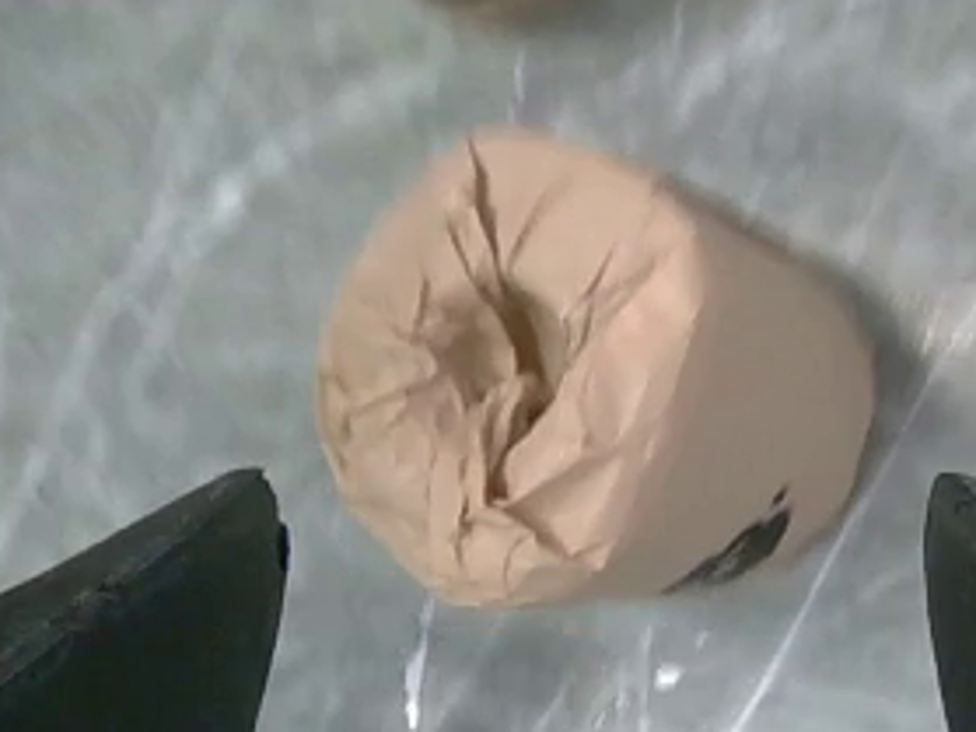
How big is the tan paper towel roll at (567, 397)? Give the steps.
Actual size ≈ 14.1 cm
Edge pixels: (355, 266), (805, 544)
Size in pixels = √((805 - 355)² + (544 - 266)²) = 529 px
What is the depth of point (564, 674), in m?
0.419
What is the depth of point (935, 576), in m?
0.145
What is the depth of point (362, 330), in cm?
32.6
